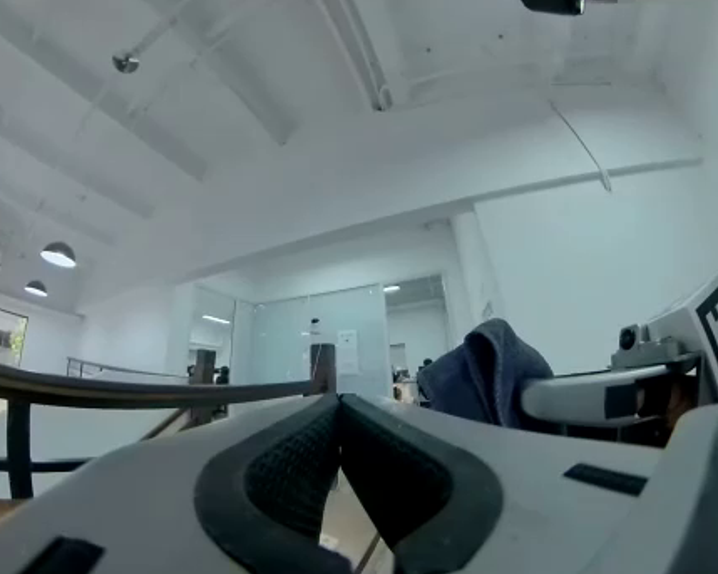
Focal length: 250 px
Operator: Can you see whether the point at 139,402 or the point at 459,243 is farther from the camera?
Robot: the point at 459,243
Operator: What is the distance between the camera and the point at 253,102?
Robot: 238 cm
Operator: Depth check: is the point at 231,379 in front of the point at 536,164 from the camera's point of view? True or false?
Robot: false
Operator: How far are the point at 347,345 and the point at 139,402 from each other?
Robot: 390 cm
Operator: Compute the norm of the vector from the point at 459,243 to the point at 178,307.
Robot: 454 cm
Operator: Tell me if the point at 347,345 is farther away than the point at 178,307. True or false?
Robot: true
Operator: How far would I have to move to get from the point at 536,164 to the point at 231,379 in a straight line?
Robot: 536 cm
